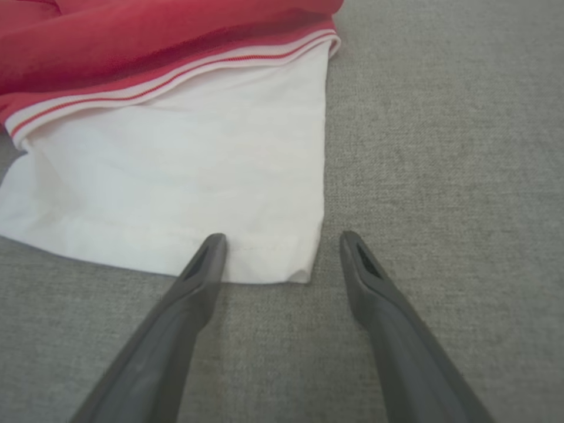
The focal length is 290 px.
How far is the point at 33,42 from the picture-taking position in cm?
13.4

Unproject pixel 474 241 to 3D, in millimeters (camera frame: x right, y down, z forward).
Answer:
(65, 10, 93)

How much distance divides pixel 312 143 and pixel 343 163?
17 millimetres

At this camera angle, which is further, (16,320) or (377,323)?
(16,320)

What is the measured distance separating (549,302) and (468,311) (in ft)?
0.08

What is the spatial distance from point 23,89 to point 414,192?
0.18m

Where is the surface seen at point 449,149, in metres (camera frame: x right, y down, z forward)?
(0.066, -0.025, 0.113)

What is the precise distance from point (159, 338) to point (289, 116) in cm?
10.5

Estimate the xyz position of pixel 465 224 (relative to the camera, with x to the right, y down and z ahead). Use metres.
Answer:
(0.063, 0.004, 0.096)

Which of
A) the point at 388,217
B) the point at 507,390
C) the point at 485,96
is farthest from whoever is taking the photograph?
the point at 485,96

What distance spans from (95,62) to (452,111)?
16.5cm

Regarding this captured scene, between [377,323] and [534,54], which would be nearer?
[377,323]

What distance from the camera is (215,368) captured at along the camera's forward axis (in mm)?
86

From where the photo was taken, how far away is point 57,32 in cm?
13.5

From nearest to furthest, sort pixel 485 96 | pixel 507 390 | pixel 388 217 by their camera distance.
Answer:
pixel 507 390 < pixel 388 217 < pixel 485 96

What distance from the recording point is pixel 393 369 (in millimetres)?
62

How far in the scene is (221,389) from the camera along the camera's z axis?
0.272 feet

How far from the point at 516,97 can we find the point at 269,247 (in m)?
0.13

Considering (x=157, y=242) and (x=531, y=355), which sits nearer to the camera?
(x=531, y=355)

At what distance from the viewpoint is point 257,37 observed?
0.15 meters

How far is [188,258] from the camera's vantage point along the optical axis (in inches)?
4.33

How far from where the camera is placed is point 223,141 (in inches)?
5.22

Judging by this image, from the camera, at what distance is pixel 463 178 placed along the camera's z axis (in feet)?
0.35
